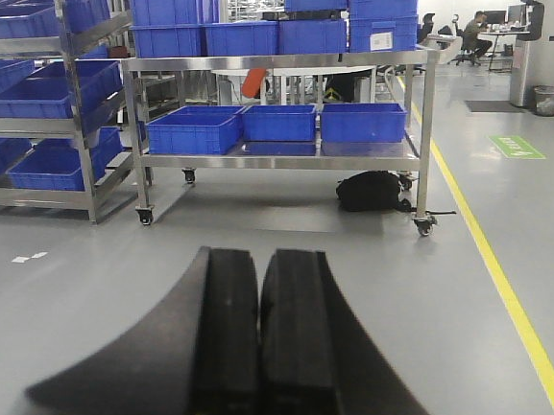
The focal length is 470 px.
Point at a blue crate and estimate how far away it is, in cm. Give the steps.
Position in the image: (301, 36)
Edge pixels: (279, 37), (345, 36)
Span in the image = sqrt((345 - 279)^2 + (37 - 36)^2) = 66 px
Physical span: about 30.2 cm
Depth = focal length * physical span / span in the image = 470 * 30.2 / 66 = 215.1 cm
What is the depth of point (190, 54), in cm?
222.6
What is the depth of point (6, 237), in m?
2.361
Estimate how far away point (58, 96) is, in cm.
263.3
